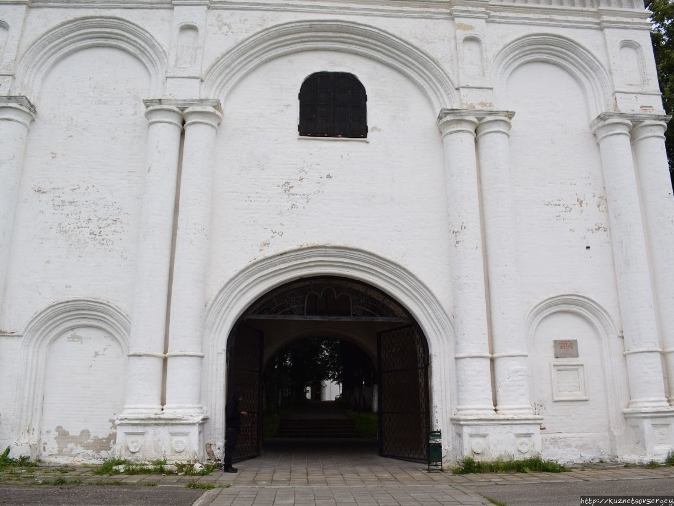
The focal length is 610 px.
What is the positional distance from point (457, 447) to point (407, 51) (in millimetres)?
6891

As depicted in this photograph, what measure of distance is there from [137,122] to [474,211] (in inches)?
235

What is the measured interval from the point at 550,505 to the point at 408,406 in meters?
4.73

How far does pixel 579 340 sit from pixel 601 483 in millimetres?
2935

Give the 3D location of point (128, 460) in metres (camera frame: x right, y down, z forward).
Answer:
(-2.96, 2.94, 8.64)

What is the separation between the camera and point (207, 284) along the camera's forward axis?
9756 mm

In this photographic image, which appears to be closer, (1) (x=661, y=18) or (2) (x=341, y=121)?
(2) (x=341, y=121)

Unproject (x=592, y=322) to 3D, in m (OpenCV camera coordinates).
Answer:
(4.36, 1.18, 10.33)

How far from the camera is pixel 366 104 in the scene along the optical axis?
10.9m

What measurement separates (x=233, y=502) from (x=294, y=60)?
7.71 m

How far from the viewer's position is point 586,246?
34.6ft

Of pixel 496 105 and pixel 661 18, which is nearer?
pixel 496 105

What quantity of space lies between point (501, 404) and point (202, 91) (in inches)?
281

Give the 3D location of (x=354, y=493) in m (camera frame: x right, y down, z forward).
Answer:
(0.20, 2.85, 7.23)

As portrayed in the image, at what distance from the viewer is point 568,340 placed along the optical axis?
402 inches

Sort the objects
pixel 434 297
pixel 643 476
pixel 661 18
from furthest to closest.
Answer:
pixel 661 18 → pixel 434 297 → pixel 643 476

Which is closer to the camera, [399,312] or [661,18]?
[399,312]

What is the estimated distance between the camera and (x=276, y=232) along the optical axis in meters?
10.1

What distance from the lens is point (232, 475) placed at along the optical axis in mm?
8697

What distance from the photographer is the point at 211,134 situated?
10248mm

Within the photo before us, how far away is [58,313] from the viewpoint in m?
9.61

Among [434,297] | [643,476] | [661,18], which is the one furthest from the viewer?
[661,18]

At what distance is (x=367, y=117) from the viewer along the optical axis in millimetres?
10840
